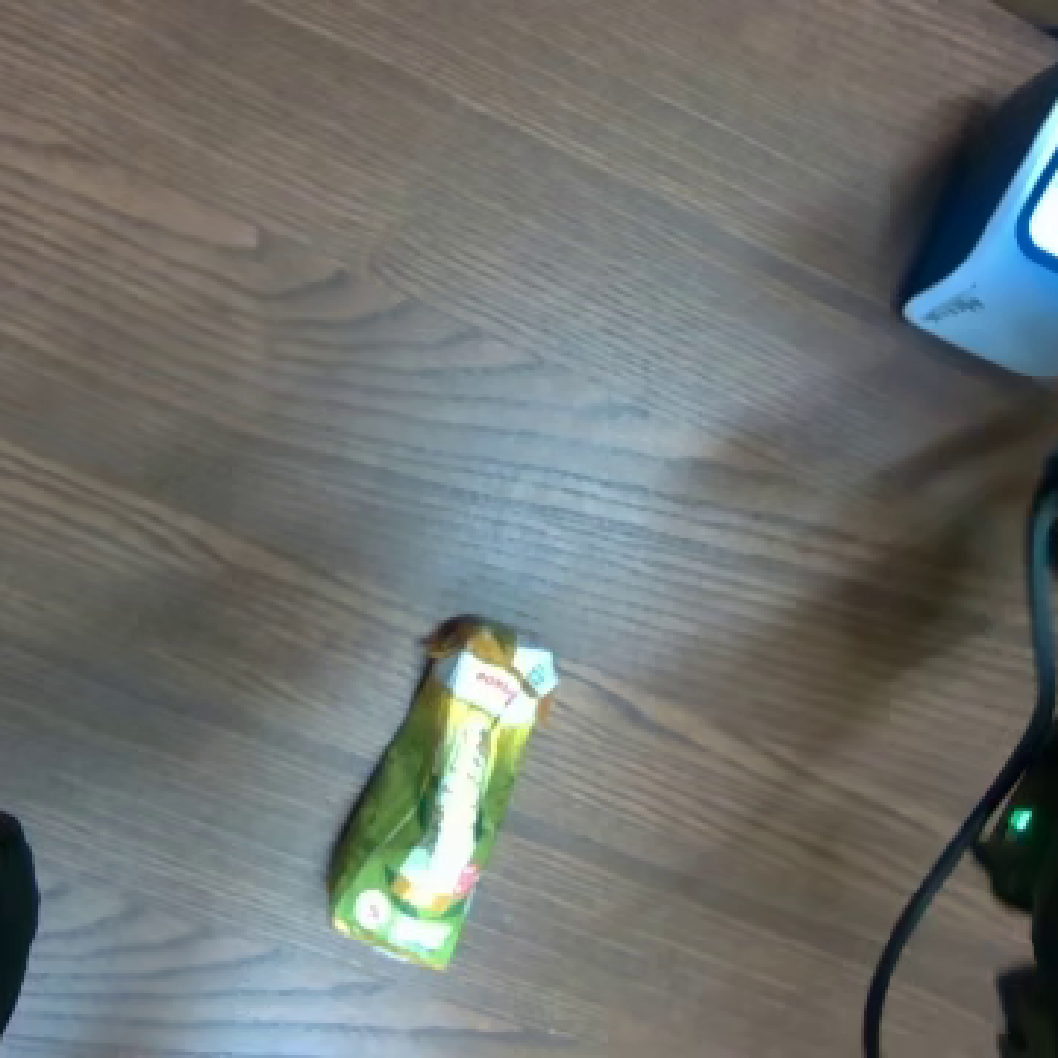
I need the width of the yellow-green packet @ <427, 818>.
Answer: 5.6 cm
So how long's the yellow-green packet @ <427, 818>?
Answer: 13.6 cm
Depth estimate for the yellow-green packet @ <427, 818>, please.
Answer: 37.9 cm
